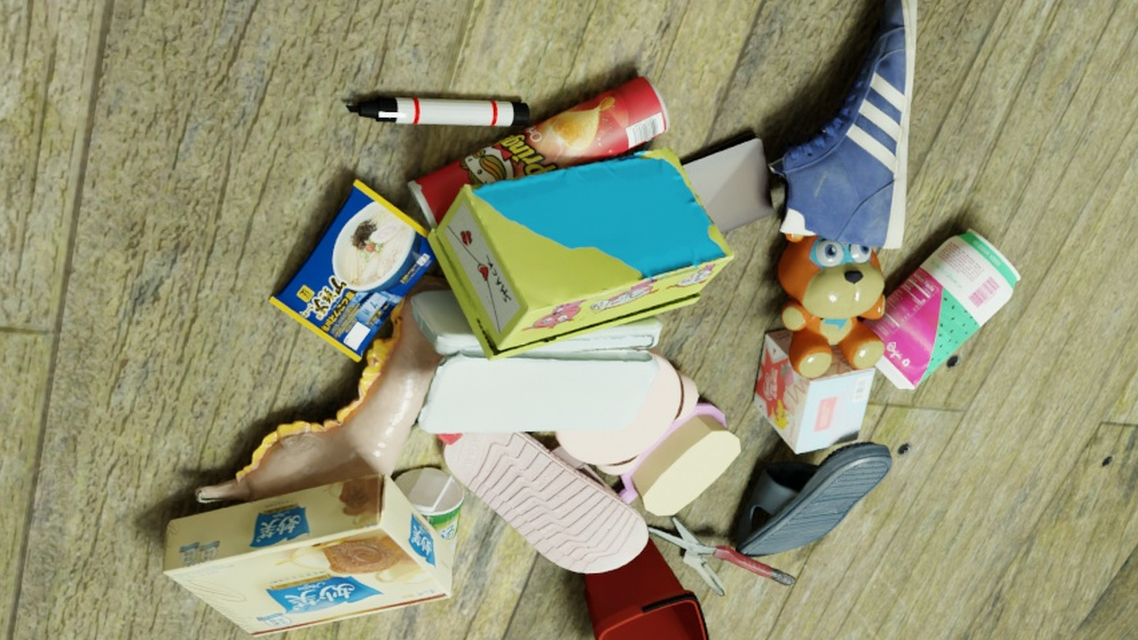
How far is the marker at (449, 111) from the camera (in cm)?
96.2
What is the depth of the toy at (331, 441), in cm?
106.5
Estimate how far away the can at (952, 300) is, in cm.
127.6
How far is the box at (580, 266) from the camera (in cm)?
99.2
